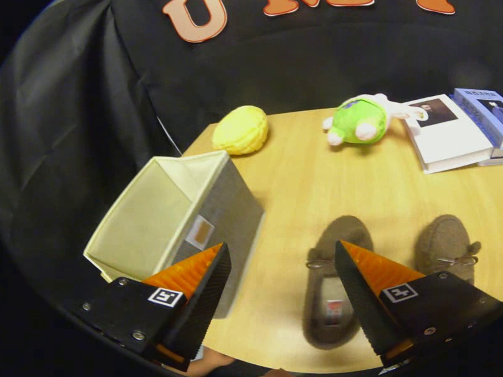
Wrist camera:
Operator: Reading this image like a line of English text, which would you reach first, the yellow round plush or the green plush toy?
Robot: the yellow round plush
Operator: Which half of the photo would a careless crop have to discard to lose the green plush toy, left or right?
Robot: right
